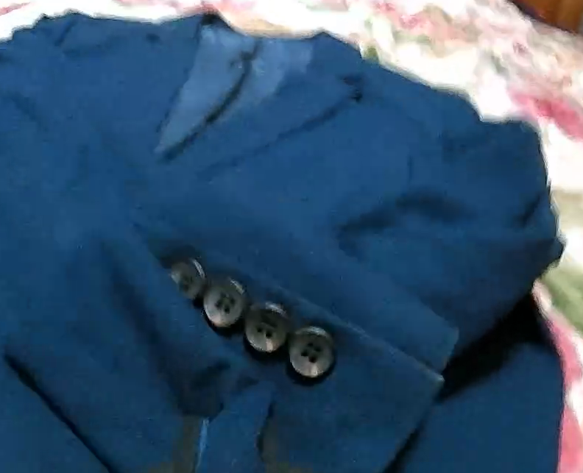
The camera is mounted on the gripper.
> Which is further into the scene, point column 298, row 172 or point column 439, row 20?
Point column 439, row 20
> Is point column 15, row 254 less than 0.4 metres away from where the picture was taken?
Yes
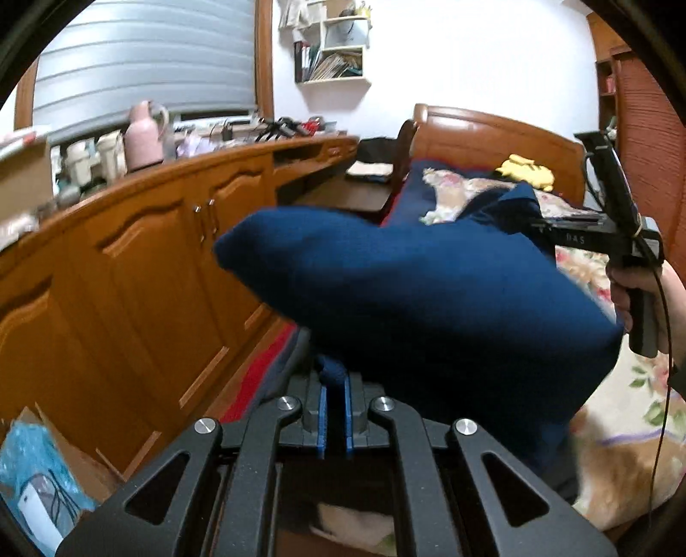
> Which is further into the scene, point column 235, row 211 or point column 528, row 359?
Point column 235, row 211
> Is point column 119, row 268 less than 0.2 metres away from where the picture was taken?
No
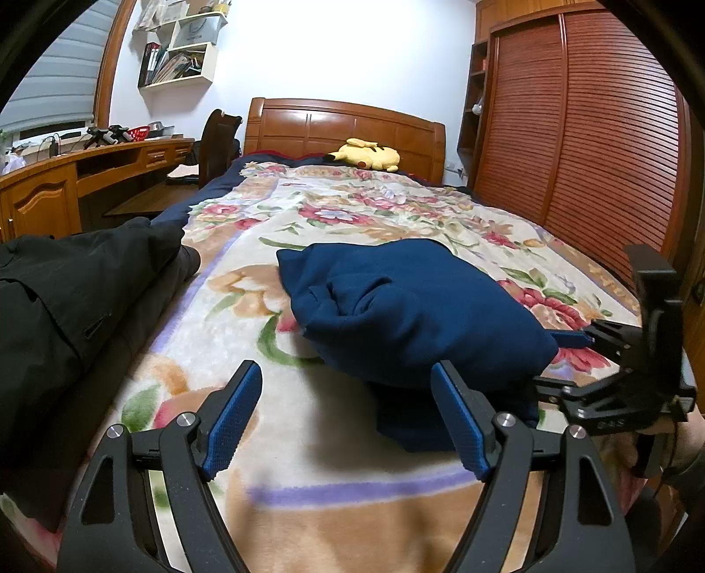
> Which is further into the scene, point column 494, row 107 or point column 476, row 373?
Point column 494, row 107
> Is point column 376, row 234 less than 0.8 metres away from where the picture was taken?
Yes
